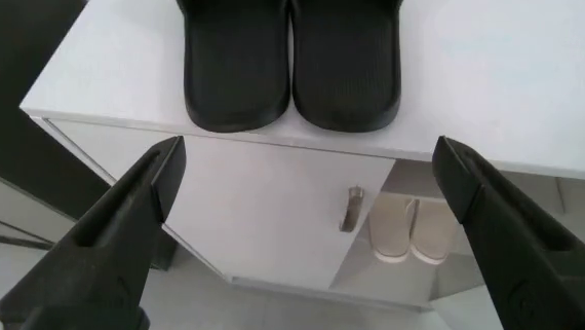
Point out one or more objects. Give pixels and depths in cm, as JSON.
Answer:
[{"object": "black slippers", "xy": [344, 67], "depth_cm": 28.0}]

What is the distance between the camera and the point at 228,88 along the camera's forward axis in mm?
281

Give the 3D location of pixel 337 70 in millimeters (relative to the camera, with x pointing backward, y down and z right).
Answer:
(-280, -79, 37)

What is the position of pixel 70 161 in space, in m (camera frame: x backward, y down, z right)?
(-0.591, -0.006, -0.398)

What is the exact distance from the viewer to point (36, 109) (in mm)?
306

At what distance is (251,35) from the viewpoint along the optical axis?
294 millimetres

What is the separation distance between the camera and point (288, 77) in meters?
0.294

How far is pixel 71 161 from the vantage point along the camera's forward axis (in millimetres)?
593

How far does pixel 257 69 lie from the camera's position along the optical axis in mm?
287

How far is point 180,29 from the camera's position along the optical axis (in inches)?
13.81

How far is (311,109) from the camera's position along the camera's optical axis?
0.895 feet
